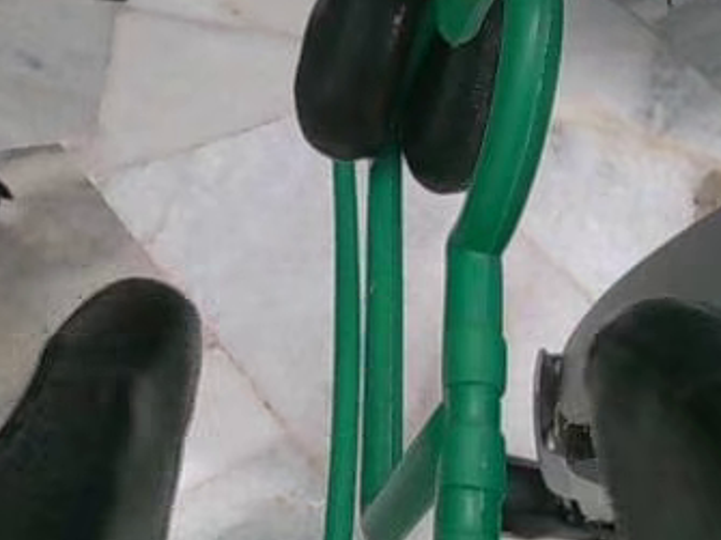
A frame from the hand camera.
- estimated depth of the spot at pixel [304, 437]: 29.6 inches.
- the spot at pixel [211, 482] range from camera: 28.7 inches.
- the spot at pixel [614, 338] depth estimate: 3.7 inches.
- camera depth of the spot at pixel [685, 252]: 12.7 inches.
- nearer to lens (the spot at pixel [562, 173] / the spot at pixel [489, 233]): The spot at pixel [489, 233].
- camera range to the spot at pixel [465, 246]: 3.9 inches.
